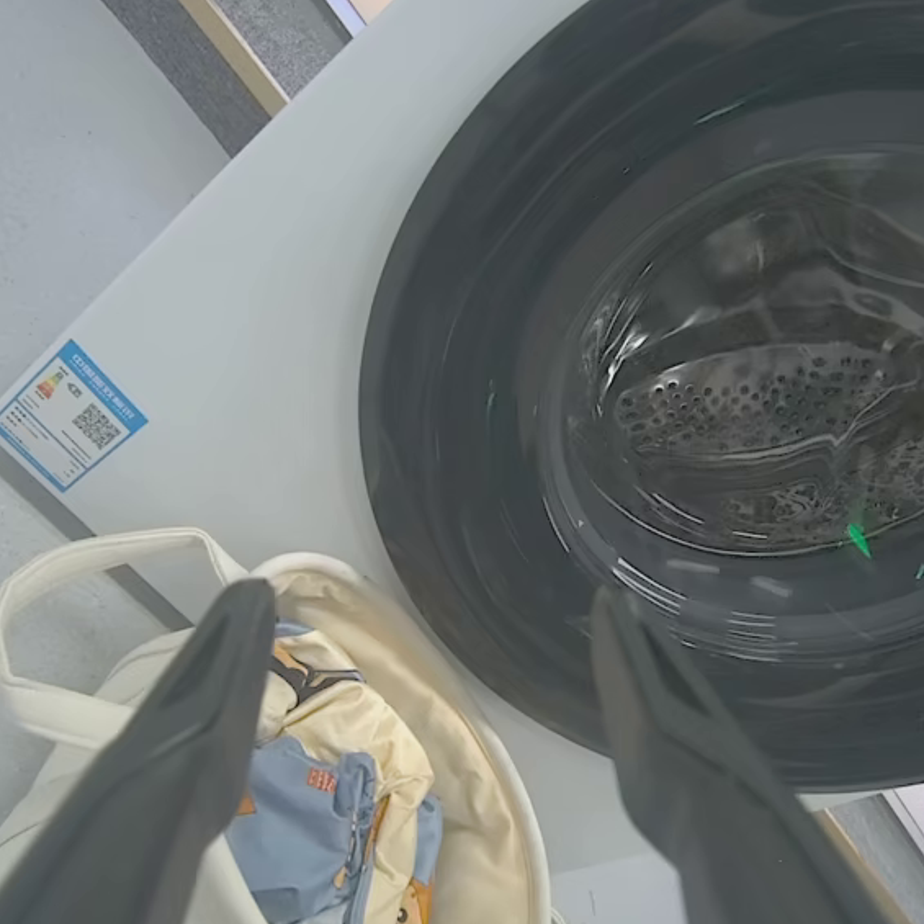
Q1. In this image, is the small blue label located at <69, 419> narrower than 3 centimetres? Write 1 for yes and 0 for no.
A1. 0

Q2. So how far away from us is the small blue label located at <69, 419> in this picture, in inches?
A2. ~21.5 inches

